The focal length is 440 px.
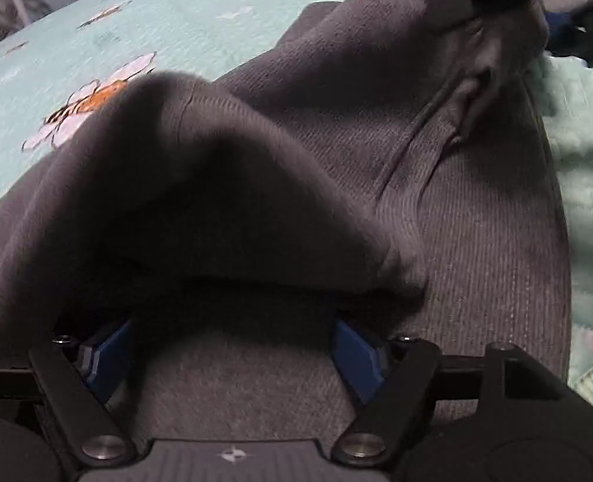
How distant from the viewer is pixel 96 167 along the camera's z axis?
11.7 centimetres

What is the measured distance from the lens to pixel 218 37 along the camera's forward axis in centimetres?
46.6

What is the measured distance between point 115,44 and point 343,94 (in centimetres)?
54.1

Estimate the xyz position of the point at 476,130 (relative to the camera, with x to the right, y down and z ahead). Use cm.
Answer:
(9.5, -5.5, 20.8)

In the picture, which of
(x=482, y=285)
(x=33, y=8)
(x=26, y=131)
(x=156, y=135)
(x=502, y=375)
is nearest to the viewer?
(x=502, y=375)

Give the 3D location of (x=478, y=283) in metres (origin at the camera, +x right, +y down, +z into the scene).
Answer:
(0.067, 0.016, 0.150)

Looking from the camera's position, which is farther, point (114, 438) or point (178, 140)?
point (178, 140)

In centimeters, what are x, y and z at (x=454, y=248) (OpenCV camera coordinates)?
(6.3, 0.3, 16.4)

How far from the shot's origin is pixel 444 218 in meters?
0.176

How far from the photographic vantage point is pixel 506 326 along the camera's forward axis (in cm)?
13.5

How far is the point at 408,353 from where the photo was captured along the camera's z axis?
98 mm

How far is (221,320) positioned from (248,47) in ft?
1.099

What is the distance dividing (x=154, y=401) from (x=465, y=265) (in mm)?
127

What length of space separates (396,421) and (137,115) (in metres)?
0.103

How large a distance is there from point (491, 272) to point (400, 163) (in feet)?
0.222

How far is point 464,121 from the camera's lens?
0.200 meters

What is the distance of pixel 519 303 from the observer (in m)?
0.141

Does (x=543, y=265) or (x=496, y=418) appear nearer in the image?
(x=496, y=418)

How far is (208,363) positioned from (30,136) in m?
0.388

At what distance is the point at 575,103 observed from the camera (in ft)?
0.761

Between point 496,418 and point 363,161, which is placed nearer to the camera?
point 496,418

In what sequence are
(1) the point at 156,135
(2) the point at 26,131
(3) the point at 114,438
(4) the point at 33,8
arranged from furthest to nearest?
(4) the point at 33,8 > (2) the point at 26,131 > (1) the point at 156,135 > (3) the point at 114,438

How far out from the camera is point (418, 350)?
0.100m
